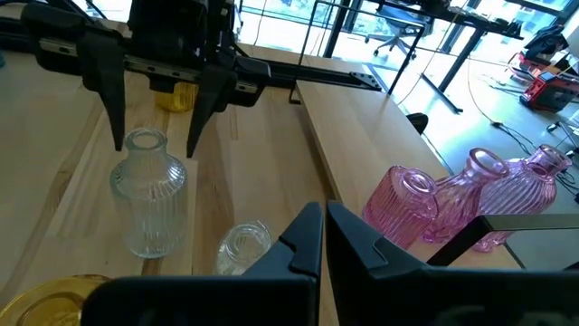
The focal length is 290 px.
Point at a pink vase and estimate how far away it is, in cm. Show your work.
Position in the image: (401, 208)
Edge pixels: (378, 185), (429, 222)
Size in pixels = √((429 - 378)² + (222 - 185)²) = 63 px
Physical size ≈ 6.1 cm
Depth = focal length · physical size / size in pixels = 290 · 6.1 / 63 = 28.1 cm
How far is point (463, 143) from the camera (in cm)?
244.7
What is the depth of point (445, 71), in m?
3.382
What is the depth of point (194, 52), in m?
0.253
